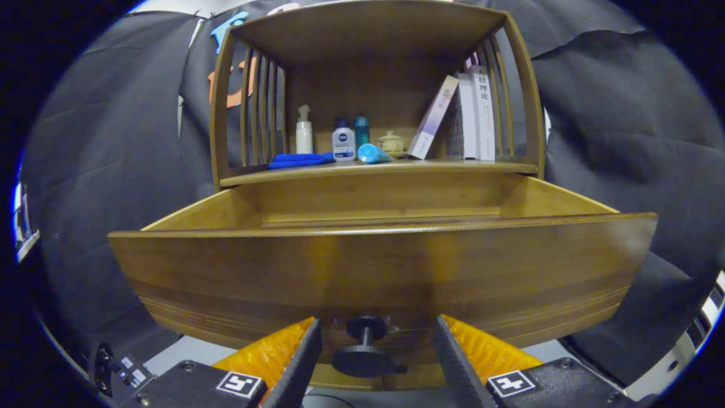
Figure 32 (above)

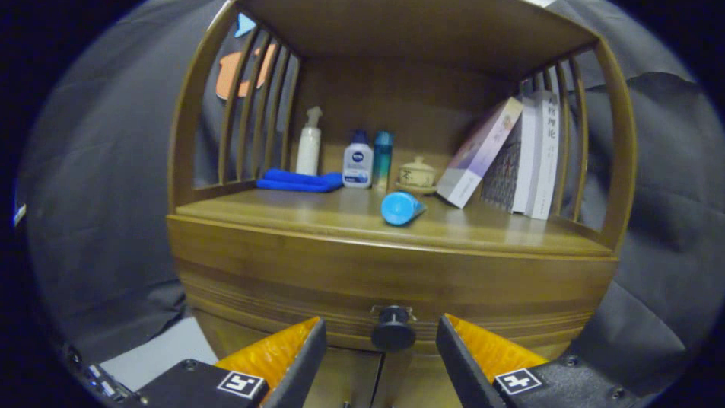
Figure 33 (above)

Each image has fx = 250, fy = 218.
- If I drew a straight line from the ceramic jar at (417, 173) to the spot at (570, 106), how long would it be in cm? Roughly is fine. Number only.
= 34
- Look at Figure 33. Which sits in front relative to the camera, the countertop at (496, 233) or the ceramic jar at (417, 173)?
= countertop
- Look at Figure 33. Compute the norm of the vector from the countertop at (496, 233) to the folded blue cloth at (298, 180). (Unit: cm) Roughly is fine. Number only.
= 32
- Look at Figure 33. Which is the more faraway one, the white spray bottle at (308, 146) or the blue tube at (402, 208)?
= white spray bottle
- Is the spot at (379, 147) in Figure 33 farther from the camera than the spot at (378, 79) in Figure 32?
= no
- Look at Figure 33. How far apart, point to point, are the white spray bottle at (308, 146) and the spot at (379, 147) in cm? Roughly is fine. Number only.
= 15
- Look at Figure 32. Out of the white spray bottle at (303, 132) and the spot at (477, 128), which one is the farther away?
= white spray bottle at (303, 132)
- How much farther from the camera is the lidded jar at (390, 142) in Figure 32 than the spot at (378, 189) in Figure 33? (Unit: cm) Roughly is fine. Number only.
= 10
